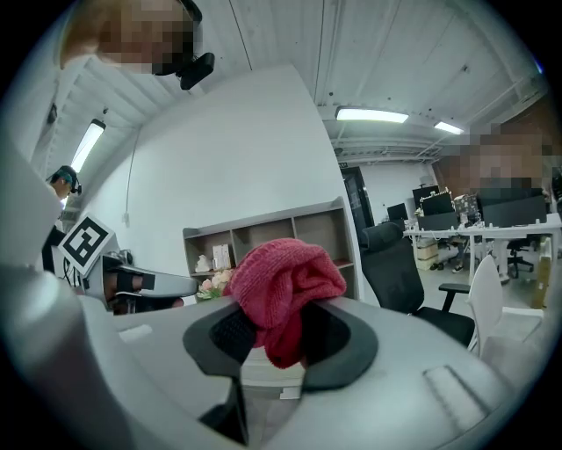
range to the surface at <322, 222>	72.7 cm
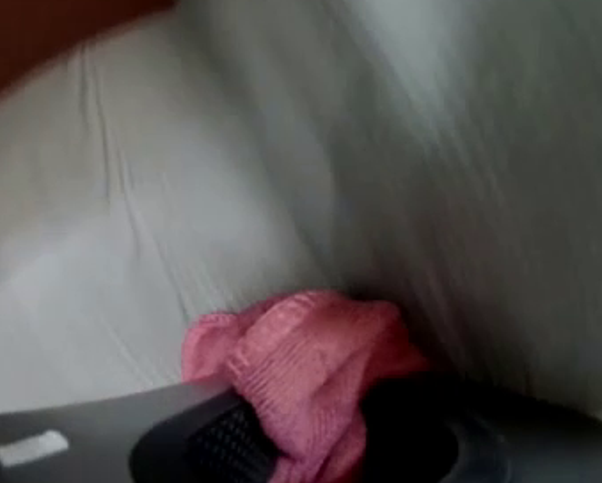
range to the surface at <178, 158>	11.3 cm
